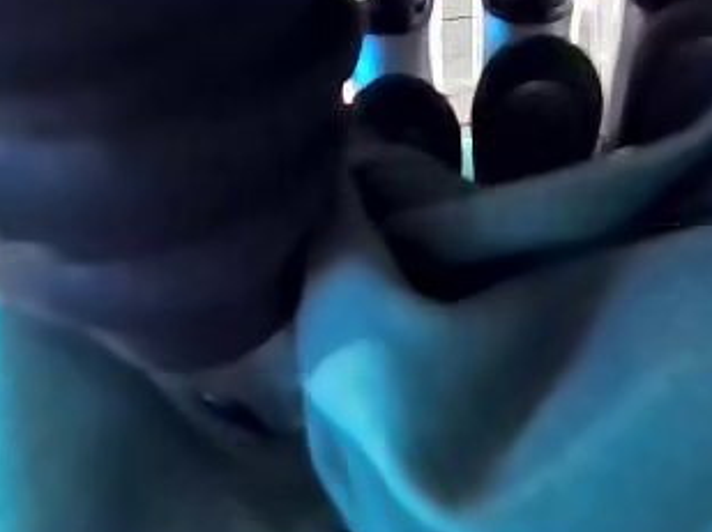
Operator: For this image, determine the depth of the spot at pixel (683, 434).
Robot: 0.062 meters
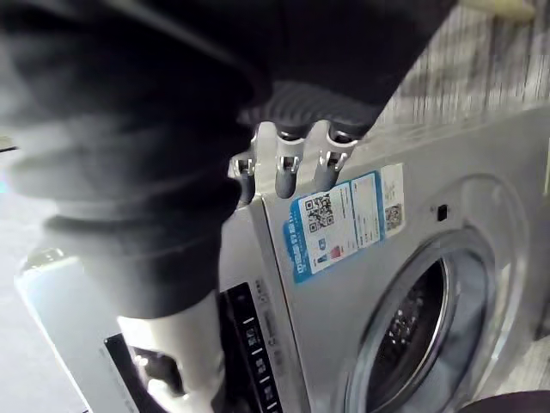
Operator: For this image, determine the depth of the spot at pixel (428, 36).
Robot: 0.066 meters
